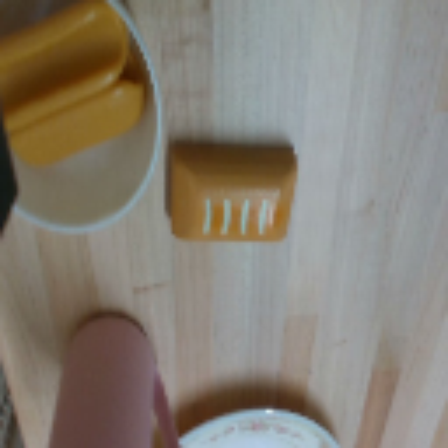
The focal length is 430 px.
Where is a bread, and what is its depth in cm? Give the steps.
Position in the image: (232, 190)
Opposite edges: (169, 190), (292, 190)
Size in the image = 292 − 169 = 123 px
Real size ≈ 8.9 cm
Distance from the camera = focal length × real size ÷ size in the image = 430 × 8.9 ÷ 123 = 31.1 cm
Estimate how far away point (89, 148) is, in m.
0.298
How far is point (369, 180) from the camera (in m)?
0.344
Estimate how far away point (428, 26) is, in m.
0.292
